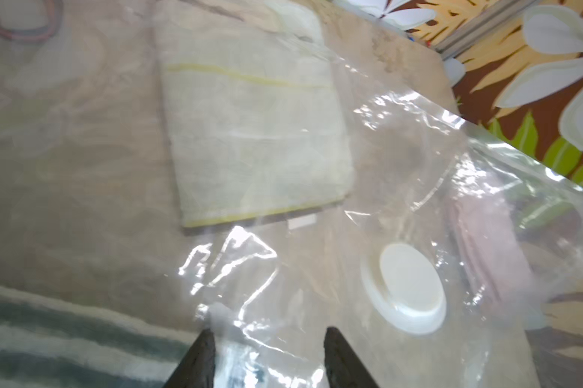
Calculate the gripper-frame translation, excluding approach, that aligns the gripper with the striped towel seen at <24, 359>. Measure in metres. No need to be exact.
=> 0.13 m left, then 0.04 m down.
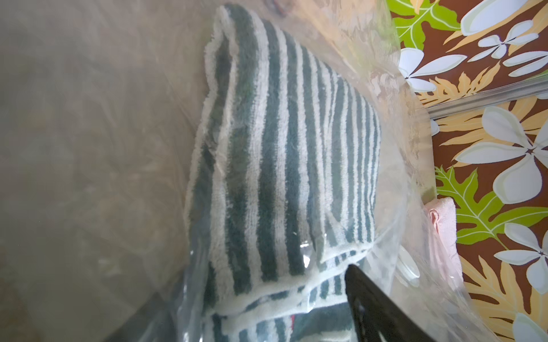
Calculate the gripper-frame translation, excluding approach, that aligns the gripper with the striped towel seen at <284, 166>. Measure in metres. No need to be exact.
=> 0.01 m right, then 0.04 m up.
